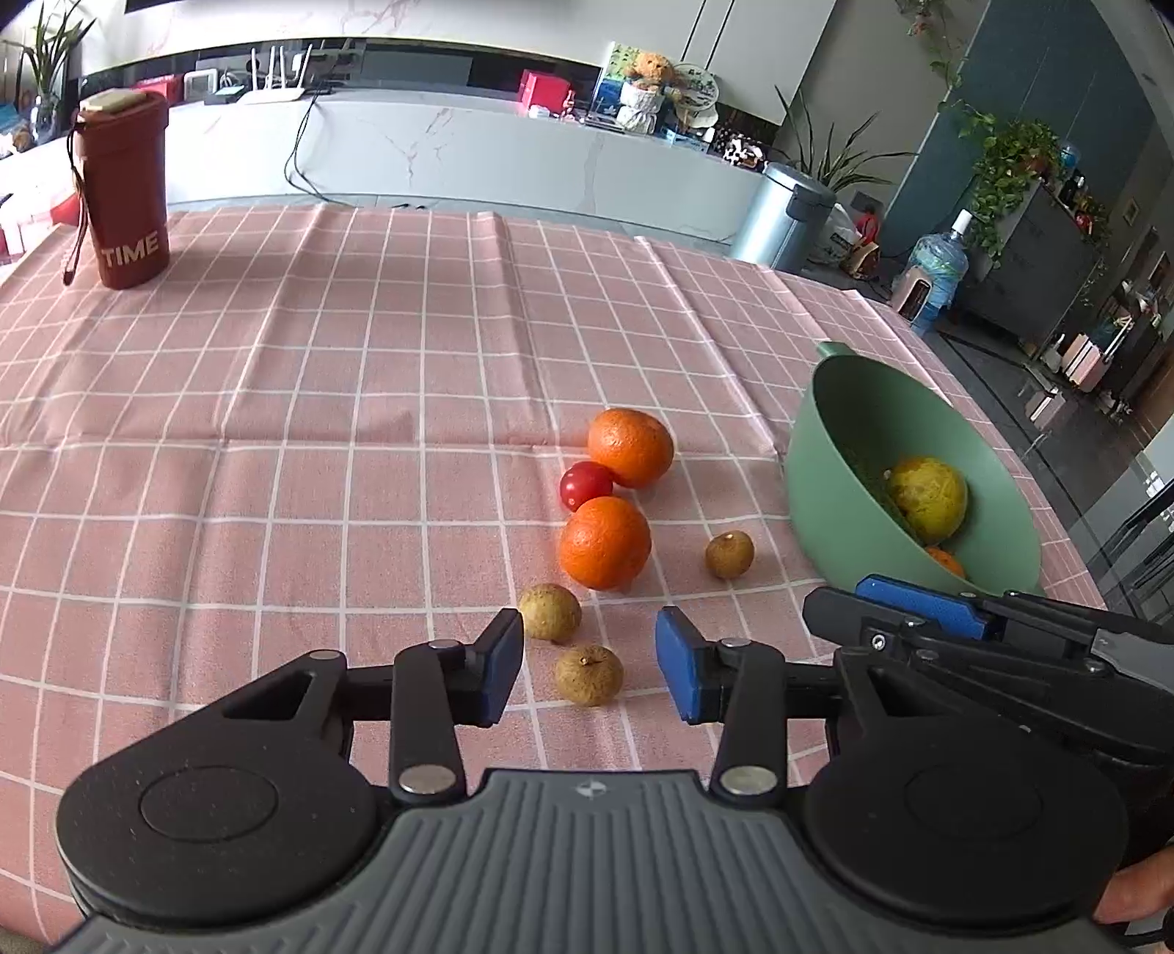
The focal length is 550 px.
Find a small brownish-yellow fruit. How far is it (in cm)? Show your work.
Pixel: (588, 674)
Edge pixels: (555, 675), (623, 675)
Apparent span = 623 - 555 = 68 px
Real span: about 2.7 cm
Depth = focal length * real span / apparent span = 550 * 2.7 / 68 = 21.8 cm
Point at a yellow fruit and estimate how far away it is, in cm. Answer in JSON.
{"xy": [927, 488], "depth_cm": 31.5}
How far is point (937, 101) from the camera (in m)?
1.611
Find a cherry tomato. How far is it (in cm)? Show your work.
Pixel: (585, 481)
Edge pixels: (559, 495), (609, 471)
Apparent span = sqrt((609 - 559)^2 + (495 - 471)^2) = 55 px
Real span: about 2.8 cm
Depth = focal length * real span / apparent span = 550 * 2.8 / 55 = 28.0 cm
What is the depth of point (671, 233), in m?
1.740
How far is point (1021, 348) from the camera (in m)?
2.705
